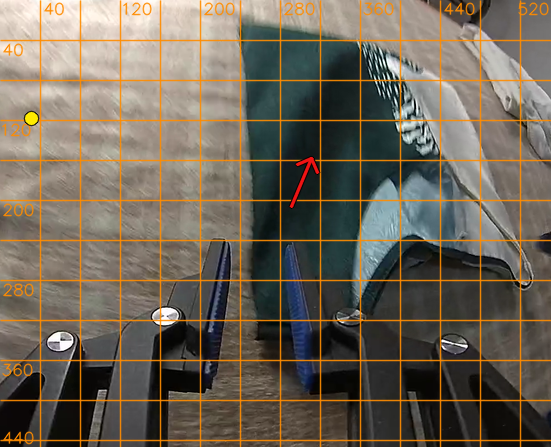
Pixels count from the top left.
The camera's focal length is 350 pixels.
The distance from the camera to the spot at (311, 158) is 20.4 cm.
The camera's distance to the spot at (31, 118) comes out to 15.4 cm.
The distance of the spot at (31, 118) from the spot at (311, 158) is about 17.0 cm.
